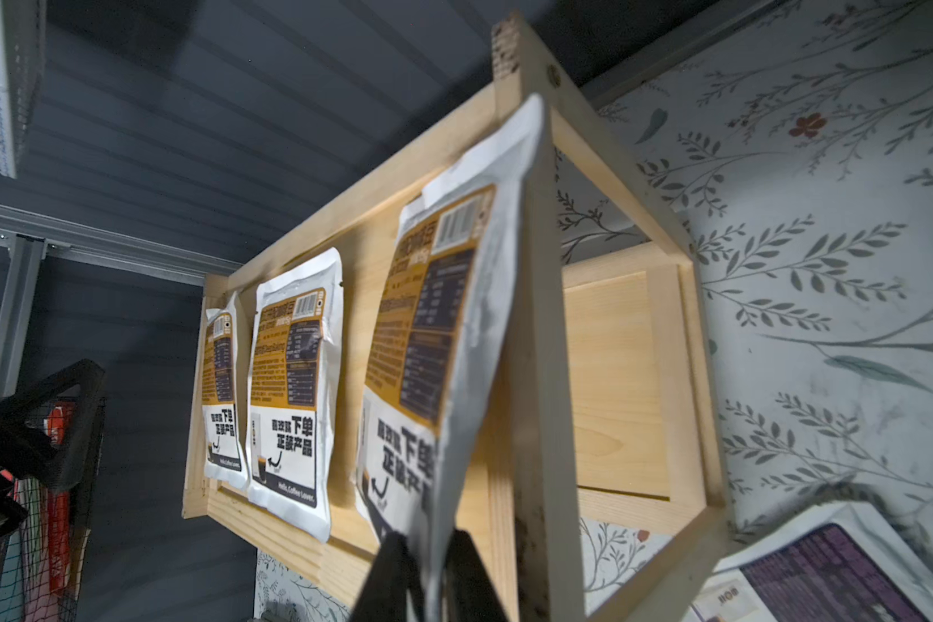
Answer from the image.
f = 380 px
**Tell me the sideways distance I'd have to cover to line up with the bag near (297, 322). Answer in inches.**
2.7 inches to the left.

**Up-down offset from the TCP line to the bag near (297, 322), per the wrist camera? Answer in inches.**
0.2 inches up.

**how far away is the bag near (297, 322) from the camera in this shot
Answer in inches.**
7.7 inches.

